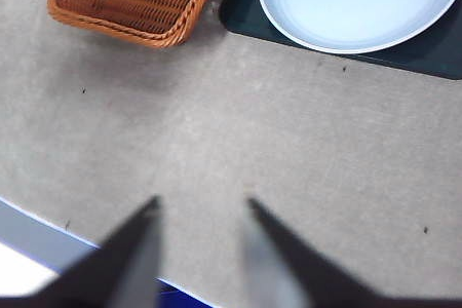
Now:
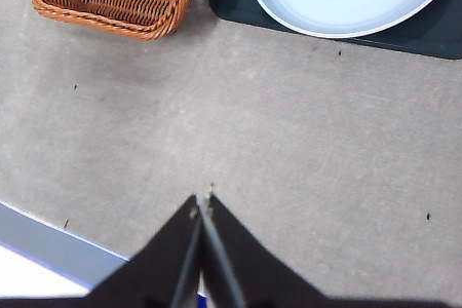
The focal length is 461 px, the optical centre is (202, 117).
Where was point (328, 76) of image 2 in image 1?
[331, 90]
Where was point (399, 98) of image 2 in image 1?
[401, 114]
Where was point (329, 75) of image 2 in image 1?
[333, 89]
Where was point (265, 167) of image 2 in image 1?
[267, 176]
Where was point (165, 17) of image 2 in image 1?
[176, 27]
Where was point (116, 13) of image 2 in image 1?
[128, 21]
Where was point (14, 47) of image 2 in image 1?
[26, 51]
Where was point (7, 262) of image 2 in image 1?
[7, 261]
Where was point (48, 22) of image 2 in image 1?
[61, 27]
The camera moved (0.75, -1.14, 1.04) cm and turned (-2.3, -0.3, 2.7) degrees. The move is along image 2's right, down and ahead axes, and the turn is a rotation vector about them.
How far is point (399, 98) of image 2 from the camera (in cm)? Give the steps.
In image 1: (401, 114)
Lens distortion: small
Without the rotation = (401, 114) rotated by (2.3, 0.3, -2.7) degrees = (403, 86)
Shift in y = 86 − 98 = -12 px
Pixels from centre = 86 − 117 = -31 px
Depth = (focal length × move down − pixels from centre × move ahead) / shift = (461 × (-1.14) − (-31) × 1.04) / (-12) = (-525.54 − (-32.24)) / (-12) = -493.3 / (-12) = 41.1 cm
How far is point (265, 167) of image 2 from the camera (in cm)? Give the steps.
In image 1: (267, 176)
Lens distortion: small
Without the rotation = (267, 176) rotated by (2.3, 0.3, -2.7) degrees = (271, 154)
Shift in y = 154 − 167 = -13 px
Pixels from centre = 154 − 117 = 37 px
Depth = (focal length × move down − pixels from centre × move ahead) / shift = (461 × (-1.14) − 37 × 1.04) / (-13) = (-525.54 − 38.48) / (-13) = -564.02 / (-13) = 43.4 cm
